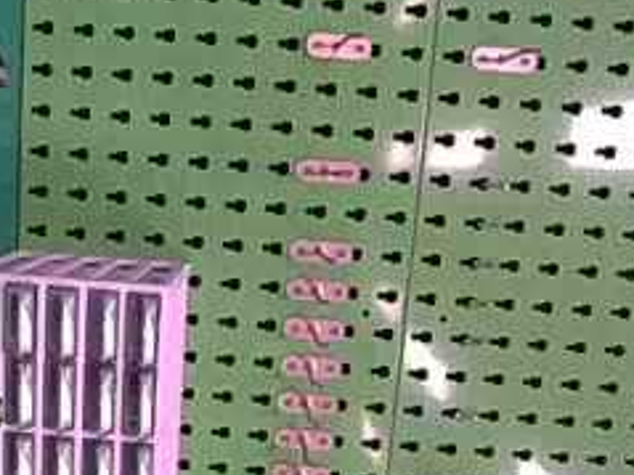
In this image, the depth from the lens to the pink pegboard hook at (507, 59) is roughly 68.8 cm.
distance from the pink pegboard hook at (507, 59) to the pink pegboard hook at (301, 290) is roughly 37.4 cm
